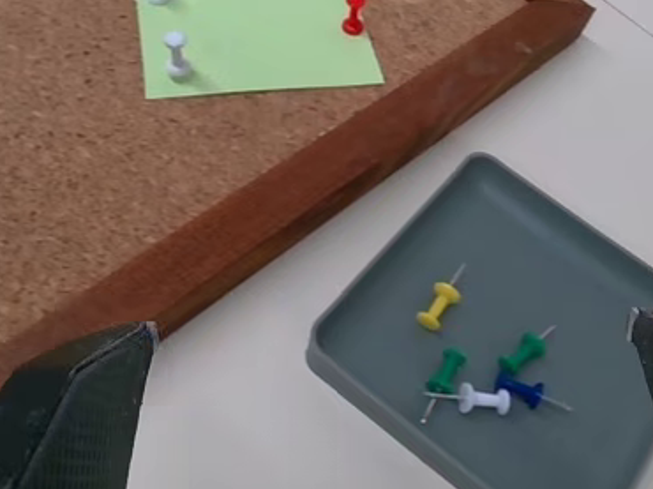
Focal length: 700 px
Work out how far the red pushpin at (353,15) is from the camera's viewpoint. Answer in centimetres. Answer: around 23.5 cm
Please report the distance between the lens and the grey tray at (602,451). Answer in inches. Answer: around 7.6 in
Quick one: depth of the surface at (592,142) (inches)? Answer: around 9.9 in
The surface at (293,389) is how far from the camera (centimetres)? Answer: around 18.6 cm
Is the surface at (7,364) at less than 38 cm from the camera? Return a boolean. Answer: true
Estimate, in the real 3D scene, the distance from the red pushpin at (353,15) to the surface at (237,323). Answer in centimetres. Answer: around 11.3 cm
